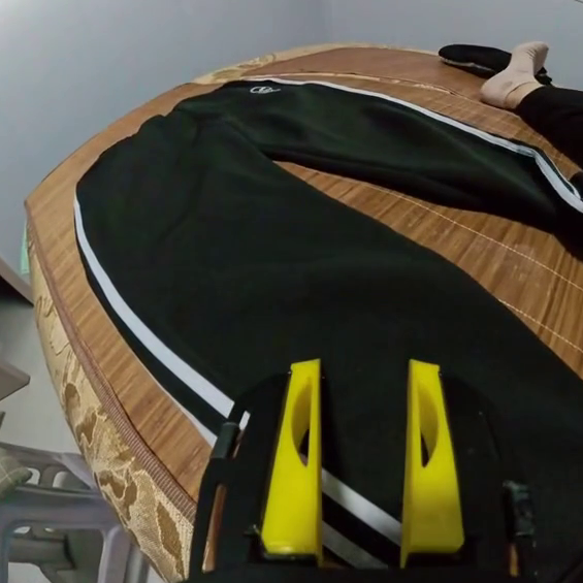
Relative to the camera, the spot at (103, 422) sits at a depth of 23 cm.
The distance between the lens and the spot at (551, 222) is 26 cm.
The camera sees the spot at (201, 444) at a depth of 20 cm.
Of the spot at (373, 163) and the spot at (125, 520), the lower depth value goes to the spot at (125, 520).
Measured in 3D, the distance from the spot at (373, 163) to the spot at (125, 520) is 48 cm.
